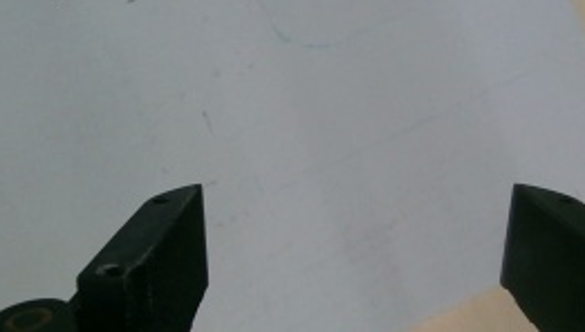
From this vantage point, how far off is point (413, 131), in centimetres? 33.1 centimetres or so.
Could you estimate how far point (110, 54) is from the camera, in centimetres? It's 31.7 centimetres away.
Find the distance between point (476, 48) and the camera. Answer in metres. It's 0.336 metres away.
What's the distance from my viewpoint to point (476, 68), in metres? The camera is 0.335 metres from point (476, 68).
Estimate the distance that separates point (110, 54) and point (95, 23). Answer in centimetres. Around 2.2 centimetres, point to point.
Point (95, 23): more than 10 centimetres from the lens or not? Yes
